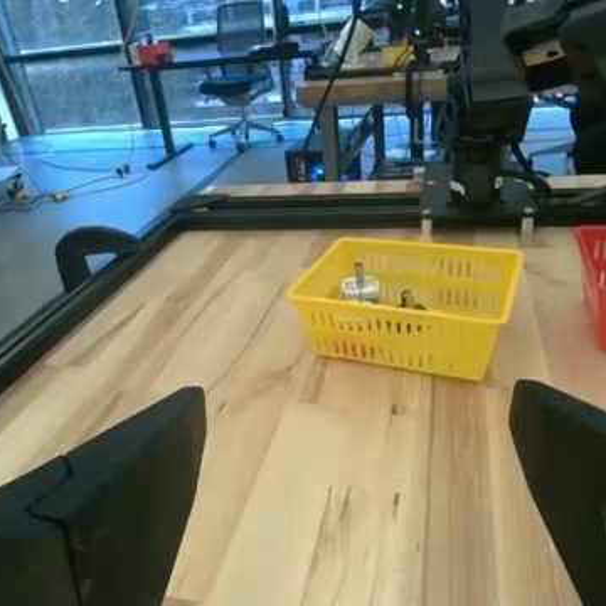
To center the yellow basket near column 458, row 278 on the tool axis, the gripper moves 0.106 m to the right and 0.074 m down.
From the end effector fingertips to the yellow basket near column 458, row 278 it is 0.356 m.
